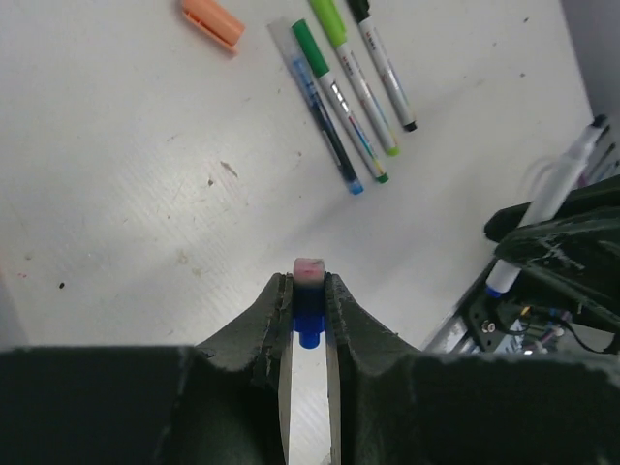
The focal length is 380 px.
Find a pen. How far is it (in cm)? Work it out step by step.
Location: (302, 33)
Edges: (296, 22), (383, 182)
Size in the image = sqrt((383 - 296)**2 + (182 - 22)**2) = 182 px
Real size ~ 13.9 cm
Depth = focal length * real size / size in the image = 380 * 13.9 / 182 = 29.0 cm
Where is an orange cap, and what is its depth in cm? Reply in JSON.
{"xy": [203, 14], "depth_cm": 22.9}
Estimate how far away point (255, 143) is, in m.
0.268
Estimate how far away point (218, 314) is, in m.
0.259
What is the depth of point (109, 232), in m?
0.223
